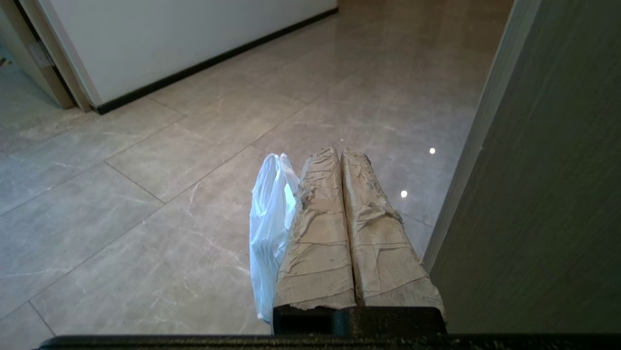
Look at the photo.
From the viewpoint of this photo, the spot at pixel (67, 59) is 1.37 metres away.
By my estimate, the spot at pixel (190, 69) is 1.83 metres from the camera.
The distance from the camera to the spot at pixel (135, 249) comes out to 0.93 metres.
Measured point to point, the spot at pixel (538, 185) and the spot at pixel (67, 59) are 1.76 metres apart.
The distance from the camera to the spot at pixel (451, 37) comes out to 2.28 metres.
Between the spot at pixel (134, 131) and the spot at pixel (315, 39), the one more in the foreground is the spot at pixel (134, 131).
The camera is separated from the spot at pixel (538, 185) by 0.26 metres.
